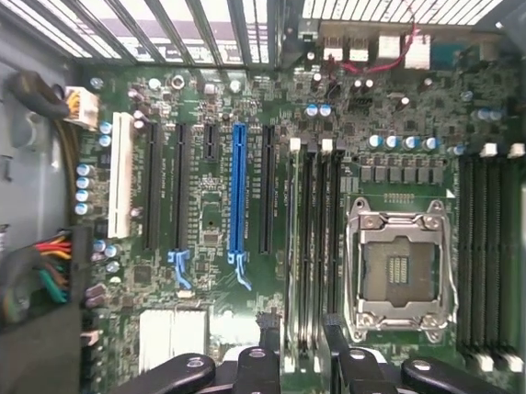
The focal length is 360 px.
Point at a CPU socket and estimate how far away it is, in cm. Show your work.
Location: (399, 287)
Endpoints: (399, 329), (400, 212)
Span in pixels = √((400 - 399)² + (329 - 212)²) = 117 px
Actual span ≈ 8.5 cm
Depth = focal length × actual span / span in pixels = 360 × 8.5 / 117 = 26.2 cm
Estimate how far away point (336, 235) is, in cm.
26.3
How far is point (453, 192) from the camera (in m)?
0.27
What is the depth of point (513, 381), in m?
0.27
